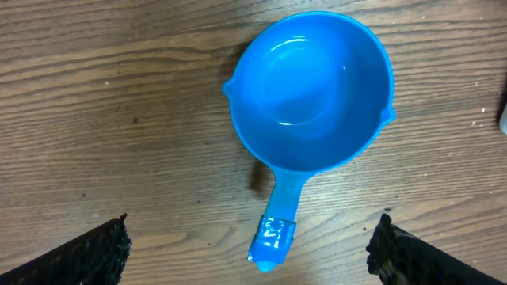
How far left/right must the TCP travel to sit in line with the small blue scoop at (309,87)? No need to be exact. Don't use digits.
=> Right by thirty-eight millimetres
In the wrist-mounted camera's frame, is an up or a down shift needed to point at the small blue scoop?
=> Up
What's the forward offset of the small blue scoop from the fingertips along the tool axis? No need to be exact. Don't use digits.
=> One hundred six millimetres
